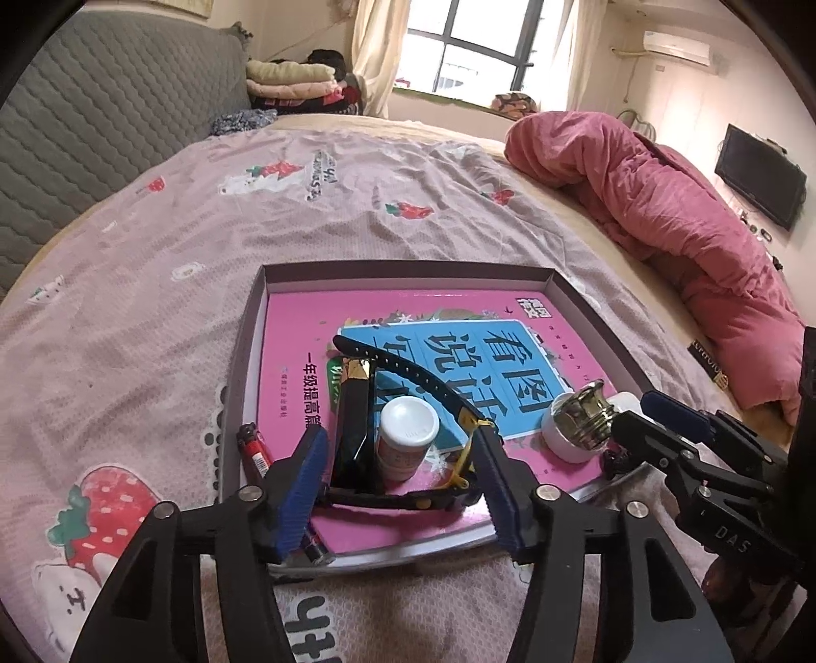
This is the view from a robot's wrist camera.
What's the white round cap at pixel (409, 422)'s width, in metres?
Around 0.03m.
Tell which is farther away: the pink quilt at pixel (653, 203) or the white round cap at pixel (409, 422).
The pink quilt.
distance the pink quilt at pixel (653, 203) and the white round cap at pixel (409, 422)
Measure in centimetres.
Around 74cm.
